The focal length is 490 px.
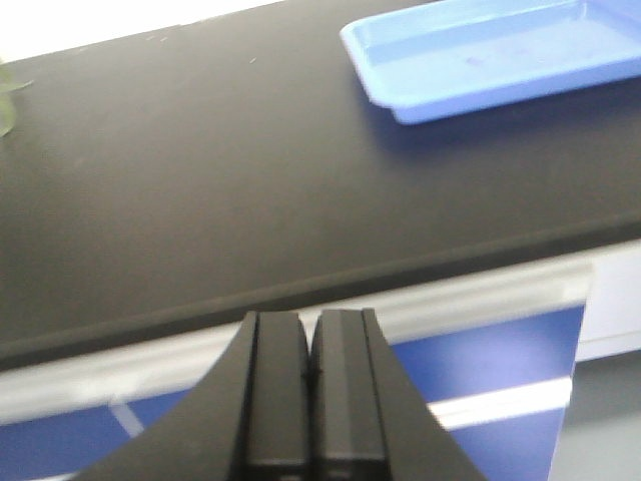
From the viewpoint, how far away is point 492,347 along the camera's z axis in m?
0.41

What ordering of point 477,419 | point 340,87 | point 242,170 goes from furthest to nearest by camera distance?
point 340,87 → point 477,419 → point 242,170

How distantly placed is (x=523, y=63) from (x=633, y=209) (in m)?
0.24

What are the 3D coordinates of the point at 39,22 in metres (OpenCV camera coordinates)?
(-0.469, -0.340, 0.863)

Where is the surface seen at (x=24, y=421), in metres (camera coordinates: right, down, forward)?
(-0.236, 0.169, 0.411)

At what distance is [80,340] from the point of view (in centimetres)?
31.8

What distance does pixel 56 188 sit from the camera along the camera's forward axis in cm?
47.9

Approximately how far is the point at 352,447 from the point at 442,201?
11.60 inches

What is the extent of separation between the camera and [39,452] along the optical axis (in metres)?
0.44

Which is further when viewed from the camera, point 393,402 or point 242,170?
point 242,170

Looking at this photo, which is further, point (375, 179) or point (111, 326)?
point (375, 179)

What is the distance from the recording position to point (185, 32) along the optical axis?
0.83m

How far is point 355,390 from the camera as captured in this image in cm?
8.6

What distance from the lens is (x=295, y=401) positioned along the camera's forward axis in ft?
0.28

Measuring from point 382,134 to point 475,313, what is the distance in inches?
6.73

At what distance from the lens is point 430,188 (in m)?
0.36

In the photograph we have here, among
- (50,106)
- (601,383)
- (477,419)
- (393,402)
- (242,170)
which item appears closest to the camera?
(393,402)

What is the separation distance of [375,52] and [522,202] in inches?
12.78

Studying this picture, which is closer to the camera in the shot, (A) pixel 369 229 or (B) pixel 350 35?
(A) pixel 369 229

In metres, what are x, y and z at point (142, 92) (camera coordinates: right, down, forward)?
(-0.217, -0.163, 0.646)

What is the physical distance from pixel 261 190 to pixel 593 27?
1.345 ft

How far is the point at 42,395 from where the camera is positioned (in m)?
0.39

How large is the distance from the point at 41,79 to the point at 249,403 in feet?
2.74
